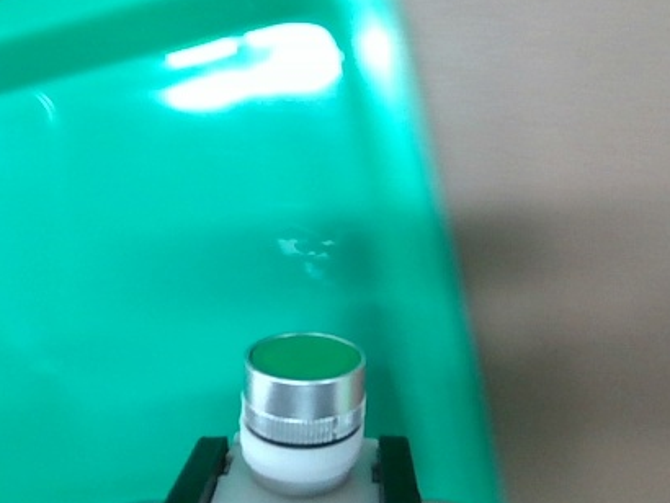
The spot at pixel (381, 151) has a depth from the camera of 20.9 cm.
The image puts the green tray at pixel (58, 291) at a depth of 25.2 cm.
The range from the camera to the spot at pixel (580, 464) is 24.5 cm.
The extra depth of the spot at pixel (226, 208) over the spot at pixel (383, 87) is 3.9 cm.
